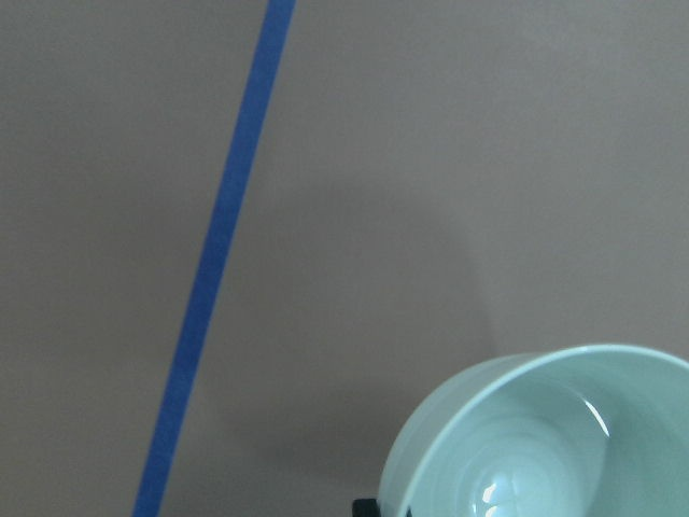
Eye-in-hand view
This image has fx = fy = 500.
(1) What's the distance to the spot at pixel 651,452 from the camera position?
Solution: About 18.1 centimeters.
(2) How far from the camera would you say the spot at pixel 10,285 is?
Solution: It's 19.2 centimeters away.
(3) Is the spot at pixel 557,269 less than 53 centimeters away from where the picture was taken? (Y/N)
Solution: Y
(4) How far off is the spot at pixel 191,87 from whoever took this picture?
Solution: 19.9 centimeters from the camera.
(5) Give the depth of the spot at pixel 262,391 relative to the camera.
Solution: The spot at pixel 262,391 sits about 20.7 centimeters away.
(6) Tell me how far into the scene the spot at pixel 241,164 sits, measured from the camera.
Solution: The depth is 20.2 centimeters.
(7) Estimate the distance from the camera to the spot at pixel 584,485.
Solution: Approximately 19.6 centimeters.
